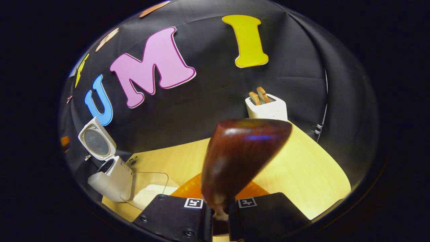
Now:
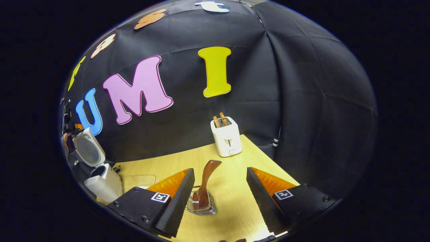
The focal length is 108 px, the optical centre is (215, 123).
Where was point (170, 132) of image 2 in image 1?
[194, 114]
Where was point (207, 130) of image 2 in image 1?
[242, 109]
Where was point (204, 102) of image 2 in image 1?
[236, 73]
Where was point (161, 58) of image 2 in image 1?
[176, 28]
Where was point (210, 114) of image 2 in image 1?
[244, 90]
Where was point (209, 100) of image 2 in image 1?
[243, 72]
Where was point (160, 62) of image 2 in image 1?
[176, 32]
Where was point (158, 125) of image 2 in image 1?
[179, 105]
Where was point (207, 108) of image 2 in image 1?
[241, 82]
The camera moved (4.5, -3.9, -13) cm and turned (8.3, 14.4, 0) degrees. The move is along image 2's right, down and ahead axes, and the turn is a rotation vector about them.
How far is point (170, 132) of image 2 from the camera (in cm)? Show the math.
Match in image 1: (194, 114)
Lens distortion: small
Corrected for the turn = (194, 114) rotated by (-8.3, -14.4, 0) degrees = (164, 130)
Parallax in x = 164 - 170 = -6 px, too small to triangulate
Depth by eye: about 57.6 cm
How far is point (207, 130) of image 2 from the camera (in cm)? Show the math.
Match in image 1: (242, 109)
Lens distortion: small
Corrected for the turn = (242, 109) rotated by (-8.3, -14.4, 0) degrees = (214, 125)
Parallax in x = 214 - 207 = 7 px, too small to triangulate
Depth by eye: about 63.9 cm
